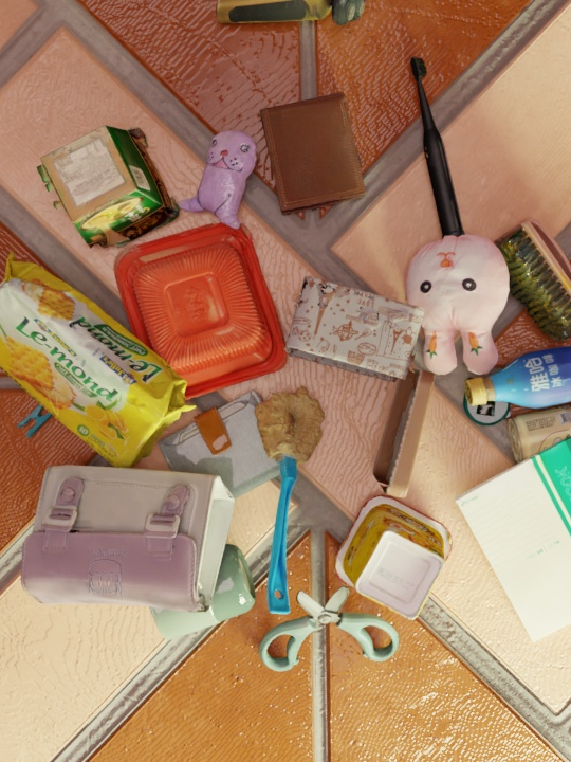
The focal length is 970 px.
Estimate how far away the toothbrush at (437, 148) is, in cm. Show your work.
Edge pixels: (411, 58), (453, 235)
Actual span parallel to the image plane: about 20.9 cm
Span in pixels = sqrt((453 - 411)^2 + (235 - 58)^2) = 182 px
Depth = focal length * actual span / span in pixels = 970 * 20.9 / 182 = 111.4 cm
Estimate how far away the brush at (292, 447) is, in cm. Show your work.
Edge pixels: (273, 393), (288, 613)
Actual span parallel to the image plane: about 24.3 cm
Span in pixels = sqrt((288 - 273)^2 + (613 - 393)^2) = 221 px
Depth = focal length * actual span / span in pixels = 970 * 24.3 / 221 = 106.7 cm
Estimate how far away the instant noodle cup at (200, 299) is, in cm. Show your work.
Edge pixels: (177, 233), (225, 387)
Actual span parallel to the image plane: about 18.0 cm
Span in pixels = sqrt((225 - 177)^2 + (387 - 233)^2) = 161 px
Depth = focal length * actual span / span in pixels = 970 * 18.0 / 161 = 108.4 cm
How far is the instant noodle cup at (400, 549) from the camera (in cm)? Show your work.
Edge pixels: (415, 510), (369, 599)
Actual span parallel to the image plane: about 11.1 cm
Span in pixels = sqrt((415 - 369)^2 + (599 - 510)^2) = 100 px
Depth = focal length * actual span / span in pixels = 970 * 11.1 / 100 = 107.7 cm
